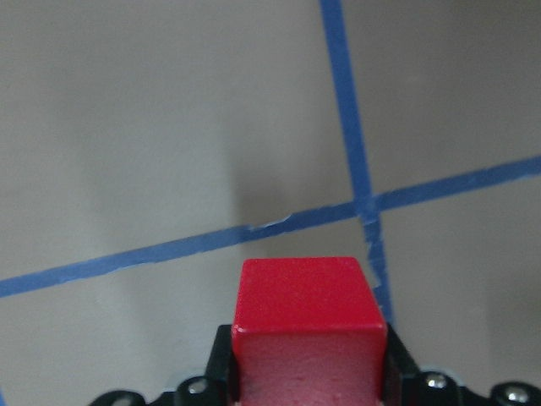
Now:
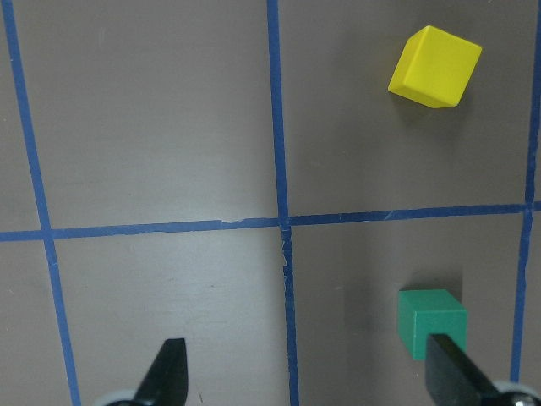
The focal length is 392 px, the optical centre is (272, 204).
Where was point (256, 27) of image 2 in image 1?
out of view
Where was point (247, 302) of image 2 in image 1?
hidden
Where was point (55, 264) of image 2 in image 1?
out of view
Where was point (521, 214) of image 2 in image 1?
out of view
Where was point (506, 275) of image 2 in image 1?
out of view
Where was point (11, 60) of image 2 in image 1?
out of view
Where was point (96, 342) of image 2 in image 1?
out of view
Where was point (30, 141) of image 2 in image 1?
out of view
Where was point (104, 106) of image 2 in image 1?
out of view
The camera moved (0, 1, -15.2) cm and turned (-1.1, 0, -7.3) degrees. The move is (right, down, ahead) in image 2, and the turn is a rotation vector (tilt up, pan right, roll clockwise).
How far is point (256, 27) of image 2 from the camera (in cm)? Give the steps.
Same point in image 1: out of view, so can't triangulate
Depth: about 35.2 cm
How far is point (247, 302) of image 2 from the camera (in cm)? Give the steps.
Same point in image 1: hidden, so can't triangulate
Depth: about 40.4 cm
